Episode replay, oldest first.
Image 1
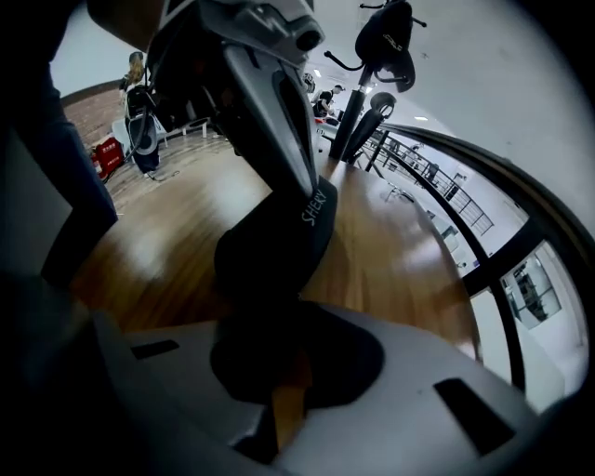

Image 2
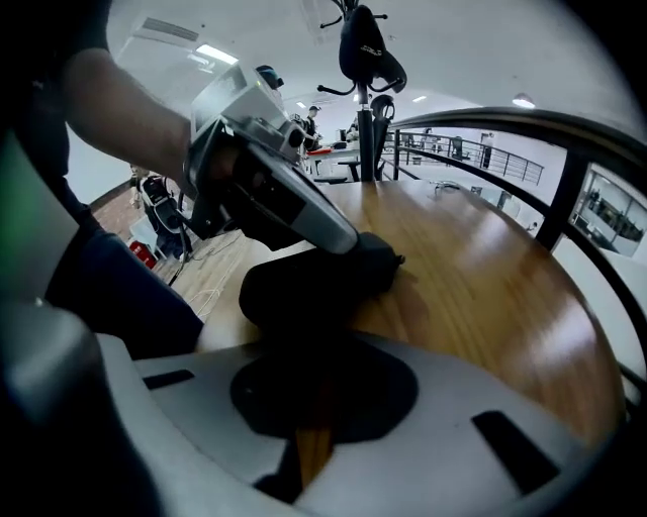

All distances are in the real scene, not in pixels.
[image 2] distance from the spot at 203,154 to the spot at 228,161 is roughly 0.018 m
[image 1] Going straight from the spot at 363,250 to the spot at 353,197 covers 0.134 m.
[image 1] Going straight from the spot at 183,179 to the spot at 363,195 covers 0.341 m.
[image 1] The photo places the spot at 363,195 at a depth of 0.284 m.
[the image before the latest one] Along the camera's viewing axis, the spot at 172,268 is 0.098 m out.
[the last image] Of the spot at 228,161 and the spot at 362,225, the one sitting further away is the spot at 362,225.
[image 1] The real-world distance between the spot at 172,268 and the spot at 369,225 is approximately 0.256 m.
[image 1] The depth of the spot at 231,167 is 0.235 m.
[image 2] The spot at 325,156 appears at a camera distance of 1.643 m.
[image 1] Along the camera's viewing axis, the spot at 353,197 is 0.264 m out.
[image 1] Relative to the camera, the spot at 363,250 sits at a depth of 0.170 m.
